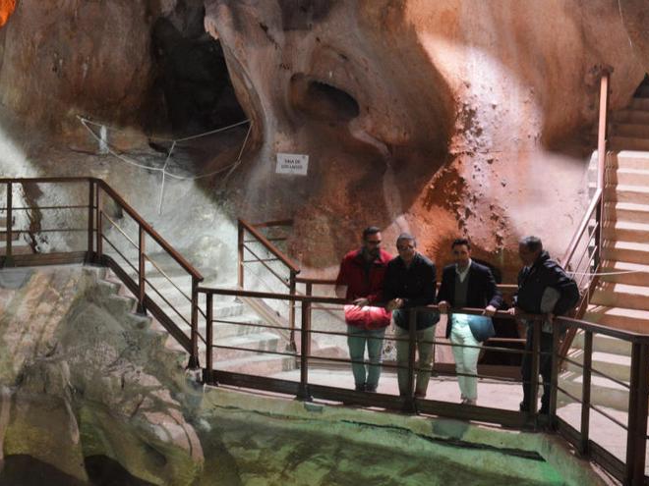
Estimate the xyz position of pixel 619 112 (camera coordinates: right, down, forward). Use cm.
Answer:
(362, -161, 1163)

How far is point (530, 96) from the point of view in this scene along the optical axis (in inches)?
445

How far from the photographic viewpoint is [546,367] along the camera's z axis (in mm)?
7356

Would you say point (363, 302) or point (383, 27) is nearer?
point (363, 302)

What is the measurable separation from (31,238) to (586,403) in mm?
7518

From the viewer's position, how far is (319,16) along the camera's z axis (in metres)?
12.2

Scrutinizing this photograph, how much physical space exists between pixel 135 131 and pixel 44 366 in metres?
5.93

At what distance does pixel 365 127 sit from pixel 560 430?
6.11 m

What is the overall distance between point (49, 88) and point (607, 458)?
1045 centimetres

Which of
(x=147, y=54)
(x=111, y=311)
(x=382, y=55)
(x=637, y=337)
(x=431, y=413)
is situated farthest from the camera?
(x=147, y=54)

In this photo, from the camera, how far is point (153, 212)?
13.8 metres

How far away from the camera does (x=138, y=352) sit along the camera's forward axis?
9471mm

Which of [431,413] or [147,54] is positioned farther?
[147,54]

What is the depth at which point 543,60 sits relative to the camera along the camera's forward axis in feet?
37.3

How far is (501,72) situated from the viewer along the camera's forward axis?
36.9 feet

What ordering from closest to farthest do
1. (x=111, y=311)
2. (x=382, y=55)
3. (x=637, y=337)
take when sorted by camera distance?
(x=637, y=337) → (x=111, y=311) → (x=382, y=55)

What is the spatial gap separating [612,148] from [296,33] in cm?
430

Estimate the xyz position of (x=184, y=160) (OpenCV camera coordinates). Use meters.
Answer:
(-2.16, -1.28, 14.72)

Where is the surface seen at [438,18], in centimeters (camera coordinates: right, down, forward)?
(132, -261, 1102)

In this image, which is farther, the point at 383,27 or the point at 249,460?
the point at 383,27

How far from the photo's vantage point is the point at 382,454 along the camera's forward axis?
8.17m

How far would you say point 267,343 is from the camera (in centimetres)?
1019

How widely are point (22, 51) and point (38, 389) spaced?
6258 mm
